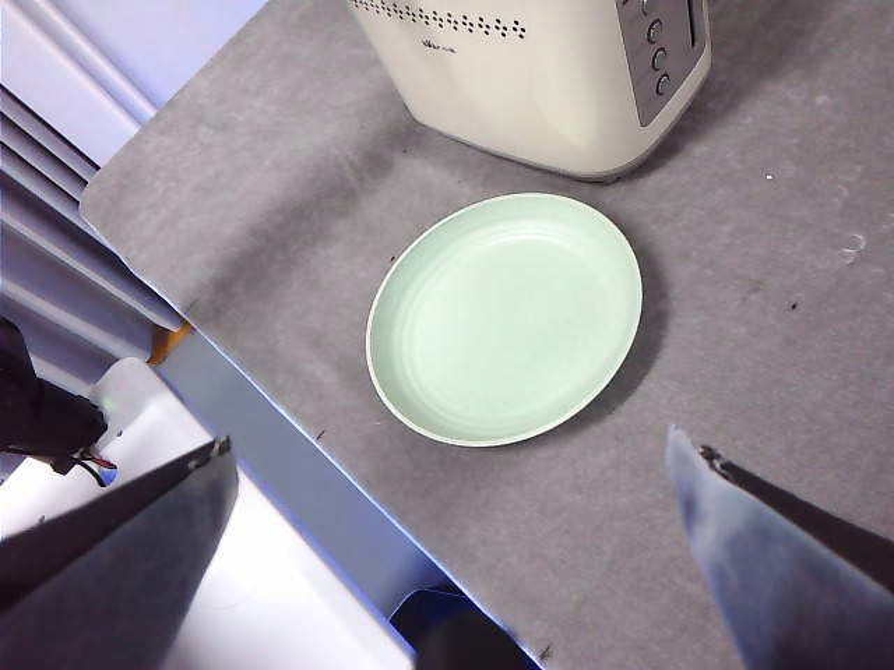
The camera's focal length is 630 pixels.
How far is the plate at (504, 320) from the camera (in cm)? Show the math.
Physical size ≈ 19.7 cm
Edges: (402, 421), (607, 216)
Size in pixels = √((607 − 402)² + (421 − 216)²) = 290 px
Distance from the camera = focal length × physical size / size in pixels = 630 × 19.7 / 290 = 42.8 cm
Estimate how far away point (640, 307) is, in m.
0.387
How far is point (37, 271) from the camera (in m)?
1.346
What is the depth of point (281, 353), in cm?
52.5
